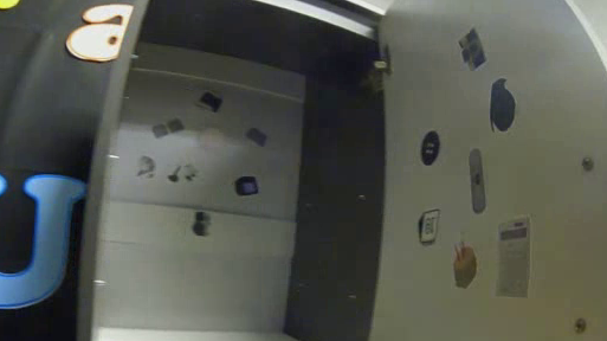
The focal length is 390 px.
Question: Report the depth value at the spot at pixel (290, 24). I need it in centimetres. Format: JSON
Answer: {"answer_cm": 62.2}

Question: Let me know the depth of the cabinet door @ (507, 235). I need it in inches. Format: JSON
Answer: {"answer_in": 13.1}

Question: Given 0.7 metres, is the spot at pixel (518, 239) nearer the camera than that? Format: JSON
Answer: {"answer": true}

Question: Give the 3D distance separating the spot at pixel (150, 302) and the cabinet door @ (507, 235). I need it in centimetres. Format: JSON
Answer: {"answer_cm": 56.6}

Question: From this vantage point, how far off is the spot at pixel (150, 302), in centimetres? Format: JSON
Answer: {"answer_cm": 58.1}

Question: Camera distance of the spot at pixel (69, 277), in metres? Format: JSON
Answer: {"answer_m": 0.633}

